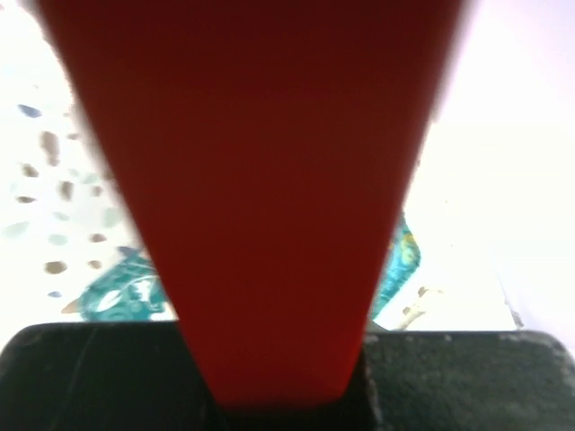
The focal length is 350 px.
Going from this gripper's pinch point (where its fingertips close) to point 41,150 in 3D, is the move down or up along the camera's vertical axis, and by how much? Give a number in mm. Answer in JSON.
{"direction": "up", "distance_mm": 81}

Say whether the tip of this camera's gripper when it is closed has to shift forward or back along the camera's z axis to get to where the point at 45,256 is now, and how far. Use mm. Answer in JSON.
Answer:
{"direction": "forward", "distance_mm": 164}

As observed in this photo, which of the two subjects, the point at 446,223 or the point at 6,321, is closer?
the point at 6,321

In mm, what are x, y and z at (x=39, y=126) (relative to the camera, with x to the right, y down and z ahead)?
(-227, -84, 311)

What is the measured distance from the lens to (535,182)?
514mm

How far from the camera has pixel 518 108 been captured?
18.55 inches

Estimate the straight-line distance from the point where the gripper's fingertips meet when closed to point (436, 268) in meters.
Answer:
0.475

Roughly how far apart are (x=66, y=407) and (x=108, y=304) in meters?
0.350

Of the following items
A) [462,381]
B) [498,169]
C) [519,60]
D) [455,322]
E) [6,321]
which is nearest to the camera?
[462,381]

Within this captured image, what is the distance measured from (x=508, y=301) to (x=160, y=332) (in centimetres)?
76.9

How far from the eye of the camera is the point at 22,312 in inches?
12.03

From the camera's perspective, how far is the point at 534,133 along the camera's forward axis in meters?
0.476

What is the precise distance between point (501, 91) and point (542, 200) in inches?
6.96

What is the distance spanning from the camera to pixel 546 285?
0.603 meters

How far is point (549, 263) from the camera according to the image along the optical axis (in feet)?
1.882

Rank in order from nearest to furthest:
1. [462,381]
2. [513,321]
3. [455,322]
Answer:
[462,381]
[455,322]
[513,321]

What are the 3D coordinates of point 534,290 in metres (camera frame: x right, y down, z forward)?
(0.432, 0.126, 0.630)

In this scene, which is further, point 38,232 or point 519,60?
point 519,60

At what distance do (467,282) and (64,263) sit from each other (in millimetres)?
583

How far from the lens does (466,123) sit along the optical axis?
0.542m

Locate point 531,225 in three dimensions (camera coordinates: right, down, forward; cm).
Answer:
(37.8, 0.8, 55.8)

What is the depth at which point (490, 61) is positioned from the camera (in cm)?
46.5

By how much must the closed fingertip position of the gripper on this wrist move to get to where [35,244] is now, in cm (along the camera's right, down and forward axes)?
(-22.9, 0.3, 16.0)

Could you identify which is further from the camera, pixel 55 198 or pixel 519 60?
pixel 519 60

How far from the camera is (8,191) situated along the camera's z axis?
300 millimetres

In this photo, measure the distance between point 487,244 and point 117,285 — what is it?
1.949 feet

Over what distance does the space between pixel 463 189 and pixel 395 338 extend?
2.072 feet
